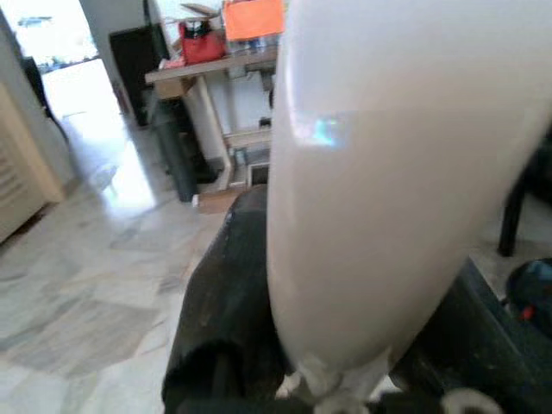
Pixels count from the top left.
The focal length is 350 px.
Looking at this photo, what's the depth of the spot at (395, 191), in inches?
About 2.0 inches.

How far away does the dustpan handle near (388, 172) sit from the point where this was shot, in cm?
About 5.1 centimeters.

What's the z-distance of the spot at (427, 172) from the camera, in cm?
About 5.0 centimeters.

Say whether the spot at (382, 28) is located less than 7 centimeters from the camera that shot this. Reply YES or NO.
YES.

